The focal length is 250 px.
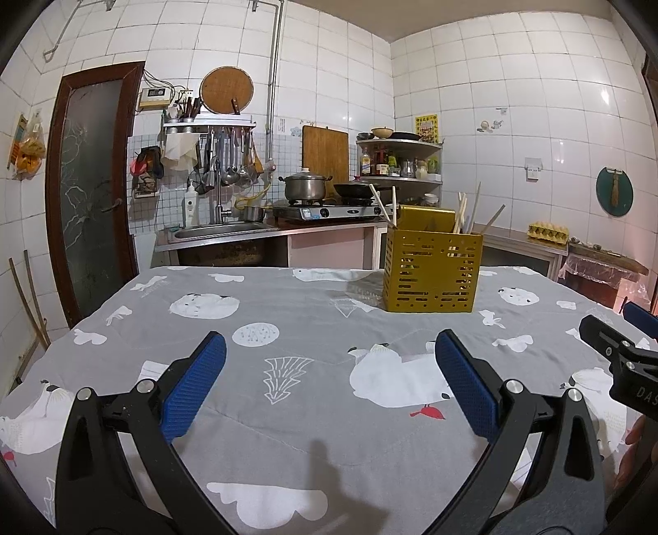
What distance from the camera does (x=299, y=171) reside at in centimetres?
178.0

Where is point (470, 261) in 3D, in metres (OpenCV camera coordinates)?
(0.225, -0.002, 0.362)

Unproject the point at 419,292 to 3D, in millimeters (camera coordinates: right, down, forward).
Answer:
(142, 48, 382)

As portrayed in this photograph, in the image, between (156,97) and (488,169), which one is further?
(488,169)

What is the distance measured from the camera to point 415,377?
237 millimetres

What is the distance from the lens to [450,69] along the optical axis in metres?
1.59

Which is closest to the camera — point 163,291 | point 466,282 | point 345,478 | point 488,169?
point 345,478

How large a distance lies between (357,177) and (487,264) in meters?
1.28

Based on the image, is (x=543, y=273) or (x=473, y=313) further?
(x=543, y=273)

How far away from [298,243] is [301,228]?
0.09 metres

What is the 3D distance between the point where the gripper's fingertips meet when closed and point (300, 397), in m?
0.12

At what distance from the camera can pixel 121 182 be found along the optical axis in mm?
1074

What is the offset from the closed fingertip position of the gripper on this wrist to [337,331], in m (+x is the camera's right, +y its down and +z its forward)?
(0.012, 0.057, 0.202)

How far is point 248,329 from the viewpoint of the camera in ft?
1.06

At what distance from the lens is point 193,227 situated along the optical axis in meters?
1.22

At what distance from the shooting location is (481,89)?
1.45m

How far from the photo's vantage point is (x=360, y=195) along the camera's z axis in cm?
165.8

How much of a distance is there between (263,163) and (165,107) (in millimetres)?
796

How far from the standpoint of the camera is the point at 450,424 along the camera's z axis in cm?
16.9

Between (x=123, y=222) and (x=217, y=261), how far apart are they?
2.492ft

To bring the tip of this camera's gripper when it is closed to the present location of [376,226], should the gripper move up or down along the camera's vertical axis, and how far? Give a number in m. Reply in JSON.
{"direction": "up", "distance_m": 0.254}

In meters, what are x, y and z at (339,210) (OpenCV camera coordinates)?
(0.058, -0.293, 1.428)

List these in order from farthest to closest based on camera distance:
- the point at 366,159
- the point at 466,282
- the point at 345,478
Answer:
the point at 366,159
the point at 466,282
the point at 345,478

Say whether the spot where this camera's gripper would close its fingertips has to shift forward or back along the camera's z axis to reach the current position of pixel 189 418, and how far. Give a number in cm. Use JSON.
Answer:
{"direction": "back", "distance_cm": 6.3}

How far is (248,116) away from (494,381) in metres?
1.78

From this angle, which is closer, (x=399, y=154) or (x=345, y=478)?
(x=345, y=478)
